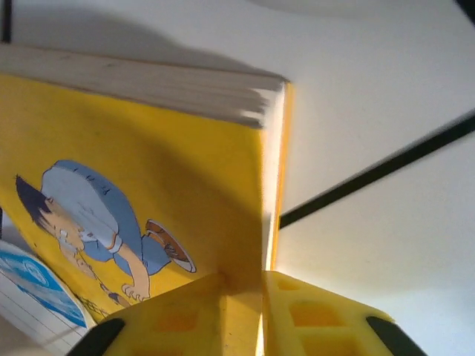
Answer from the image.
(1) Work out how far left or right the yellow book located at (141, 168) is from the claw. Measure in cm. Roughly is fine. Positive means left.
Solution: 3
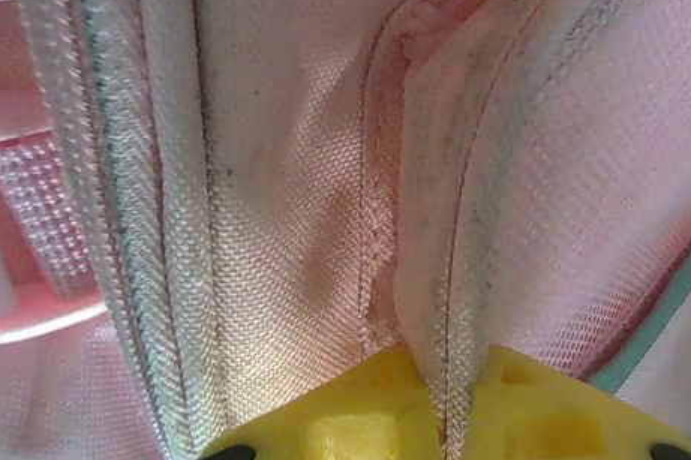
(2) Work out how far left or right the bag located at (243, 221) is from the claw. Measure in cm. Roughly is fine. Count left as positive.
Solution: 3
